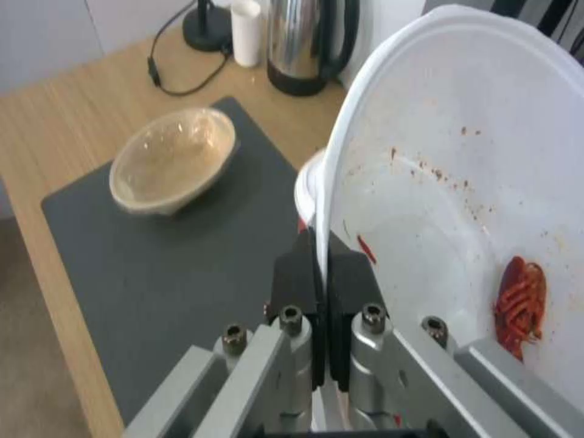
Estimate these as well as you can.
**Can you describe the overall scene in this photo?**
A gripper holds the rim of a large white container with reddish food and some crumbs stuck inside it. Beyond it is a wooden table with a dark mat, a beige bowl, a white cup and a metal jug. A black cable and a black stand are also on the table.

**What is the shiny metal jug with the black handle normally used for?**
Holding or heating hot drinks or water

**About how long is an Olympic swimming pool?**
50 metres

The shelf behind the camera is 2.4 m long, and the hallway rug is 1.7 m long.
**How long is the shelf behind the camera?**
2.4 m

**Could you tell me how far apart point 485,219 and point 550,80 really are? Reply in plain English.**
Measured in 3D, the distance from point 485,219 to point 550,80 is 6.9 cm.

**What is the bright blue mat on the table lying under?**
The mat is dark grey, not blue; a beige bowl sits on it.

